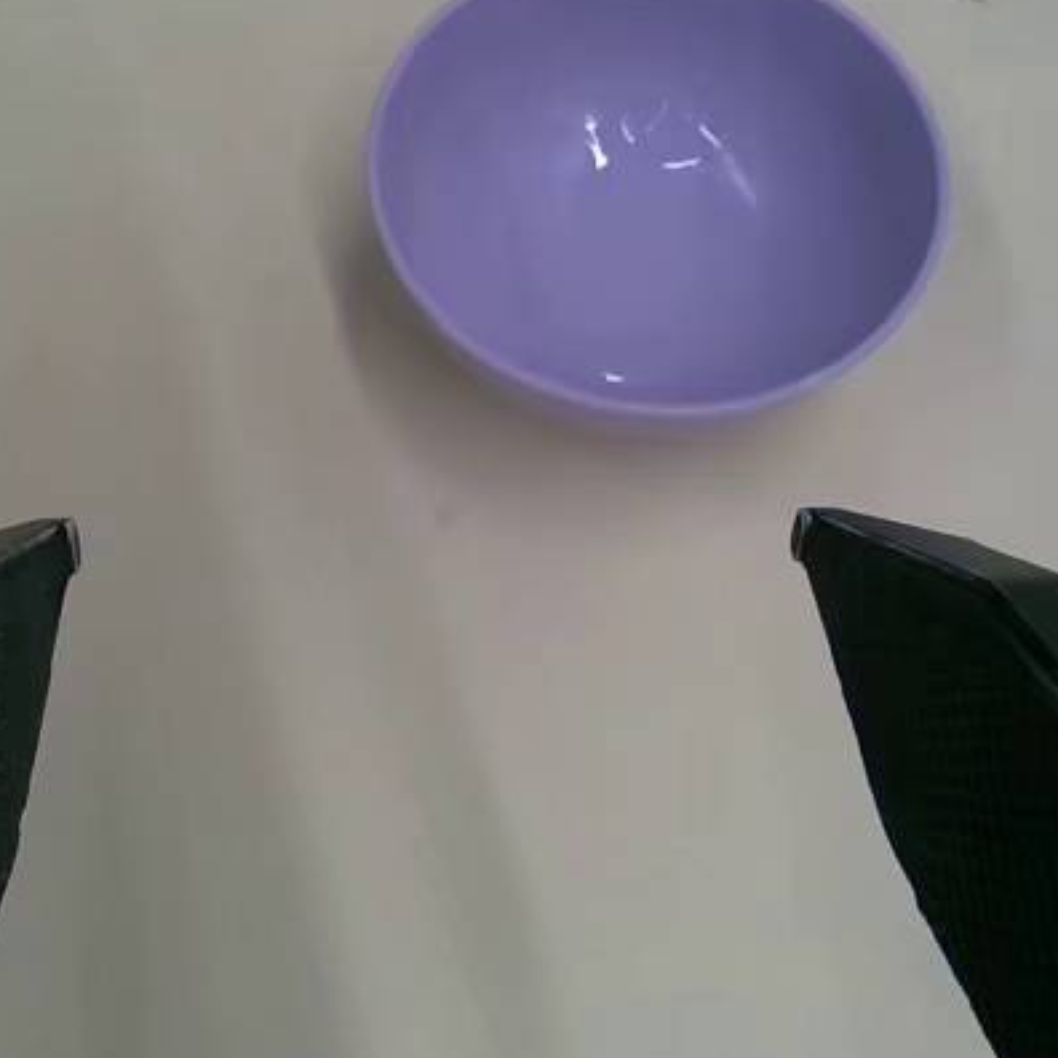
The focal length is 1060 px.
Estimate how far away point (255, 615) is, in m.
0.251
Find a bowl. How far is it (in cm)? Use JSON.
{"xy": [661, 169], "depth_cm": 27.8}
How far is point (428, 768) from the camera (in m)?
0.233
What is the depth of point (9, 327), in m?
0.287
